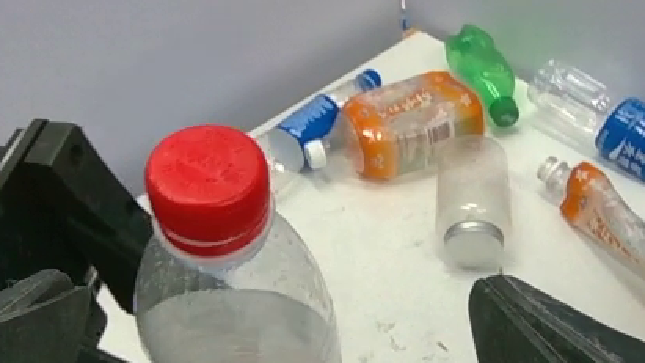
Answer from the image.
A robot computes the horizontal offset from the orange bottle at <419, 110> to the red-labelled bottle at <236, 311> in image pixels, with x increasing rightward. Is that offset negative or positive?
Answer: negative
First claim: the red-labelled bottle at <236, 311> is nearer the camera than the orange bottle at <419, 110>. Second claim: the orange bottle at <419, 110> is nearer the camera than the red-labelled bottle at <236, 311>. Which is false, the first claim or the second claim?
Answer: the second claim
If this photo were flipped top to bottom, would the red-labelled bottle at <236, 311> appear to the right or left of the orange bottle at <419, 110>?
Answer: left
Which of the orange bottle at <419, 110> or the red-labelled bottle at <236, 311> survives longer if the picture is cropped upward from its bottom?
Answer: the orange bottle
